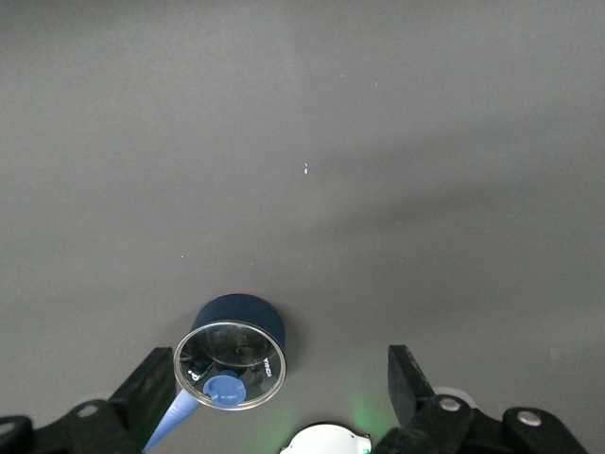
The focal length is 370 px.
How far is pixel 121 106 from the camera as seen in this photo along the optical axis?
0.495 m

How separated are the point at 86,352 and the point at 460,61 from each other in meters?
0.760

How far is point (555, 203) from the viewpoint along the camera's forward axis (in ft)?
1.822

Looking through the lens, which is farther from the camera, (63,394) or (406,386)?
(63,394)

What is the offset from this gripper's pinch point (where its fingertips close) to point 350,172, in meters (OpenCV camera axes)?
(0.075, -0.147, 0.369)

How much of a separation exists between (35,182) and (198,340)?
335 mm

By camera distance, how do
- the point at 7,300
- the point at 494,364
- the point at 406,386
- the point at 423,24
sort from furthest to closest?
1. the point at 494,364
2. the point at 7,300
3. the point at 423,24
4. the point at 406,386

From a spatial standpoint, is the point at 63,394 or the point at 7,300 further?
the point at 63,394

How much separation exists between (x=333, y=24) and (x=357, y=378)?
0.580 metres

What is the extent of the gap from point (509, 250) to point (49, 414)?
2.922 feet

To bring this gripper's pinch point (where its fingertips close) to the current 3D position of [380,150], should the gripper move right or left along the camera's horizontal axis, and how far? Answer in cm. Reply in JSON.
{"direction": "right", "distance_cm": 11.7}

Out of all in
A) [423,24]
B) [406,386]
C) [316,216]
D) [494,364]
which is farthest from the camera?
[494,364]

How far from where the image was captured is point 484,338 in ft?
2.120

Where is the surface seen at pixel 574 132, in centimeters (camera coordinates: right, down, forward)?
(38.2, -13.9, 51.6)

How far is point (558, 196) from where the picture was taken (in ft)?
1.807

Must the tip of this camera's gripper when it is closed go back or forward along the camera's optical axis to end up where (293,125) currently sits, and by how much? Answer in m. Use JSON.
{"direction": "forward", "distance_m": 0.343}

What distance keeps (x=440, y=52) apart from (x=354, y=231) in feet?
0.891

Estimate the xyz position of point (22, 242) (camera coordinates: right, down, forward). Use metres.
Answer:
(-0.443, 0.018, 0.567)

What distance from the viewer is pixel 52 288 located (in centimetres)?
59.9

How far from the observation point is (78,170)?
1.728ft

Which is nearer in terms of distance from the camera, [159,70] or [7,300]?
[159,70]

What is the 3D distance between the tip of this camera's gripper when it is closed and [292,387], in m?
0.567

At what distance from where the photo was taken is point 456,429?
94 millimetres

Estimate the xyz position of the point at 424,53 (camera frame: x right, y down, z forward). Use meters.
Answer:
(0.156, -0.232, 0.476)

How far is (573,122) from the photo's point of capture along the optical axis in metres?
0.510

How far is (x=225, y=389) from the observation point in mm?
517

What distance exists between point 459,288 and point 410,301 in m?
0.083
